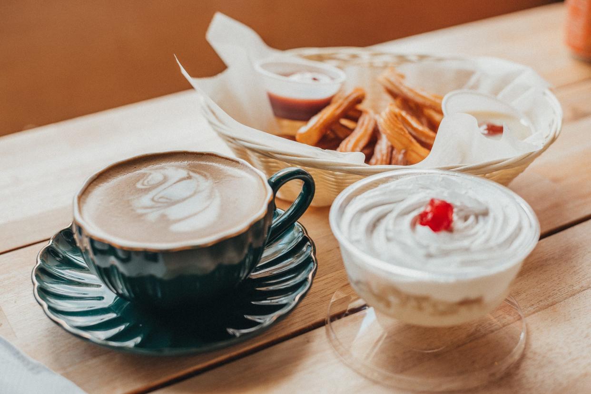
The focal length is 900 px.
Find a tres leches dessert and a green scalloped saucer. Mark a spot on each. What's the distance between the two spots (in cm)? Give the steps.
Tres leches dessert: pixel (433, 243), depth: about 43.7 cm
Green scalloped saucer: pixel (176, 325), depth: about 46.5 cm
Offset across the image: about 13.5 cm
Depth offset = 46.5 - 43.7 = 2.8 cm
Straight-line distance = sqrt(offset across the image^2 + depth offset^2) = sqrt(13.5^2 + 2.8^2) = 13.8 cm
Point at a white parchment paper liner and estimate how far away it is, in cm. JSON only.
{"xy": [439, 78], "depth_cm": 74.2}
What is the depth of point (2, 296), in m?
0.513
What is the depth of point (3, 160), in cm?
67.8
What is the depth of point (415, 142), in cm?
61.5
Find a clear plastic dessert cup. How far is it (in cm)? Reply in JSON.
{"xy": [430, 284], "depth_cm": 41.7}
